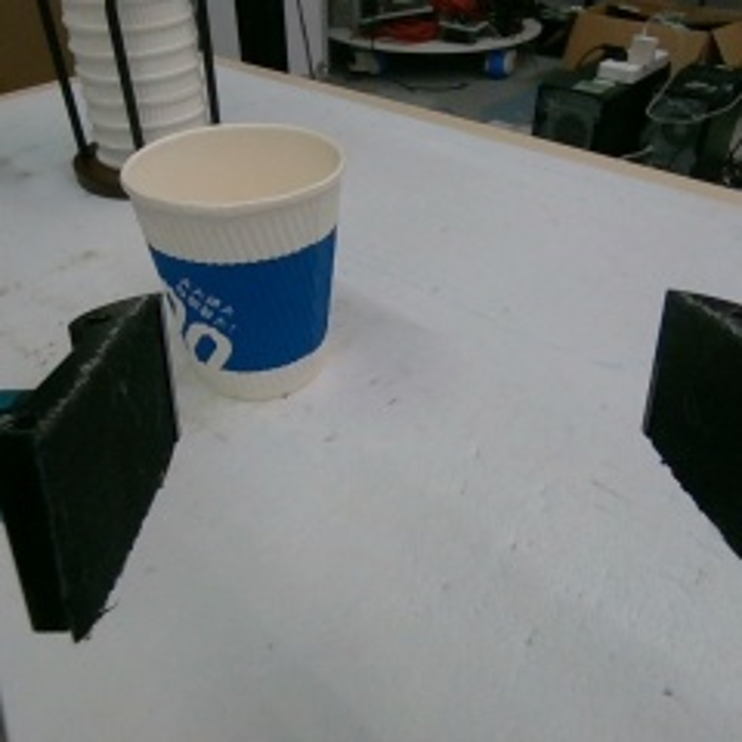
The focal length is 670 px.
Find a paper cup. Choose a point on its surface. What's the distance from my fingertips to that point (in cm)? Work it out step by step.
Where the fingertips would meet: pixel (411, 409), depth: about 11.2 cm
Paper cup: pixel (236, 168), depth: about 27.3 cm
Forward = object depth - fingertip depth = 27.3 - 11.2 = 16.1 cm
Right of the fingertips: about -5.8 cm
Down from the fingertips: about -8.8 cm
Total distance = sqrt(forward^2 + right^2 + down^2) = sqrt(16.1^2 + (-5.8)^2 + (-8.8)^2) = 19.2 cm
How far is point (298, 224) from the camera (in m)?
0.231
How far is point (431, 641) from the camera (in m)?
0.194
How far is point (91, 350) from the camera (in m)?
0.088
